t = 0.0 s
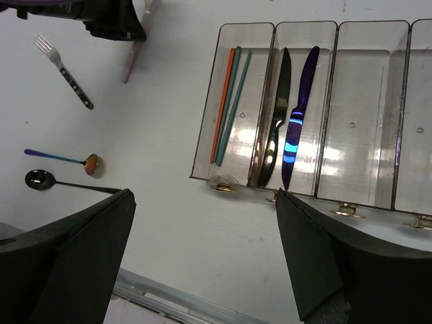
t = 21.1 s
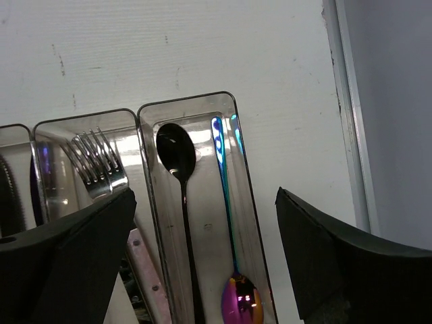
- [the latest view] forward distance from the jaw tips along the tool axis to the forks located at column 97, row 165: 3.1 inches
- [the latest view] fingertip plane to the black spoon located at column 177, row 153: 3.3 inches
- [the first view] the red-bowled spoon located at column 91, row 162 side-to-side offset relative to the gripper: 8.4 inches to the left
